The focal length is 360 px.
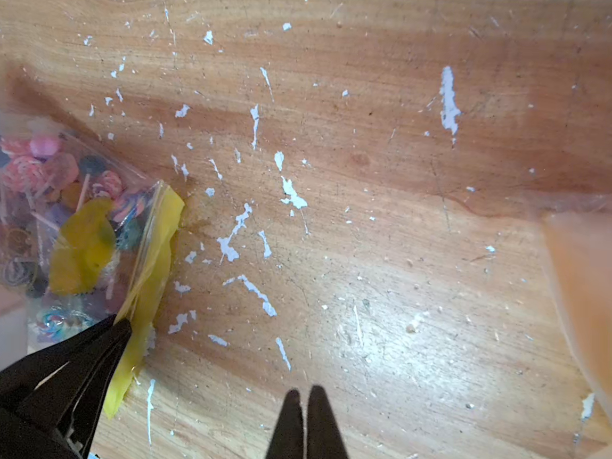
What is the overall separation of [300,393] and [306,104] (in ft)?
0.506

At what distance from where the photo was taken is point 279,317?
217mm

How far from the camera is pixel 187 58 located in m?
0.213

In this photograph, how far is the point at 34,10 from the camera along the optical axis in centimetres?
25.7

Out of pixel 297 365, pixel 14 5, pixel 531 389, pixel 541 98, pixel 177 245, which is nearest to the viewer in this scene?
pixel 541 98

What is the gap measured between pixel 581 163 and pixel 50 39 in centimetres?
33.8

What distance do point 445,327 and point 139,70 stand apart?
23.3 cm

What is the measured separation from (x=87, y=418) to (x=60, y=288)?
0.081m

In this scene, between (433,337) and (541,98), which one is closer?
(541,98)

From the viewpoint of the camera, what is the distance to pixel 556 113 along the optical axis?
14.8 centimetres

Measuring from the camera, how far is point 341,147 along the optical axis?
18.5 cm

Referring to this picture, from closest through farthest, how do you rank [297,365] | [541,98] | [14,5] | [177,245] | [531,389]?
[541,98] → [531,389] → [297,365] → [177,245] → [14,5]

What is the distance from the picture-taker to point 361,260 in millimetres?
192

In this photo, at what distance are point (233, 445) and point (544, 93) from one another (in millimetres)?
260

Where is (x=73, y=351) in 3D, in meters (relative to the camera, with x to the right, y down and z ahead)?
(-0.140, 0.068, 0.221)

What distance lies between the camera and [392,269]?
186 mm

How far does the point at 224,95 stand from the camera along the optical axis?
20.7 cm

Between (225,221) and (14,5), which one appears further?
(14,5)

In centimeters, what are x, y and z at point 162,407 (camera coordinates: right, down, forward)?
(-10.4, 12.0, 26.9)

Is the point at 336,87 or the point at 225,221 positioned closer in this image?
the point at 336,87

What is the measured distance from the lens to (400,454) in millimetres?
202

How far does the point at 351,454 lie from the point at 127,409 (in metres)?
0.178

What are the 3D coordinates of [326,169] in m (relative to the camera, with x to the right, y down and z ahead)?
(0.011, -0.031, 0.190)
